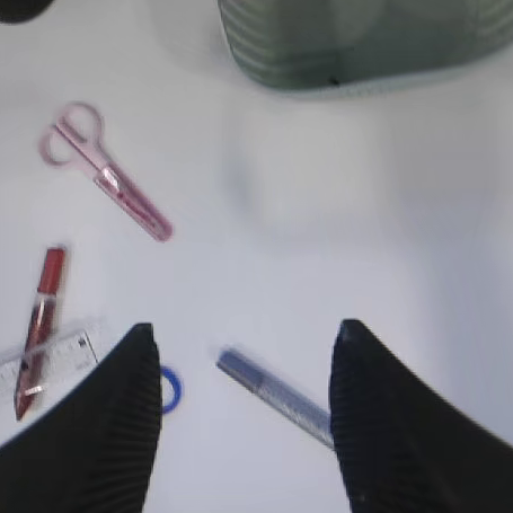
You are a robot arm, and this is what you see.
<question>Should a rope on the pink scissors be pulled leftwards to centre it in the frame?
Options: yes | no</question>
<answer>no</answer>
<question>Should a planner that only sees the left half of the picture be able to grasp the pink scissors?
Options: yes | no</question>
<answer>yes</answer>
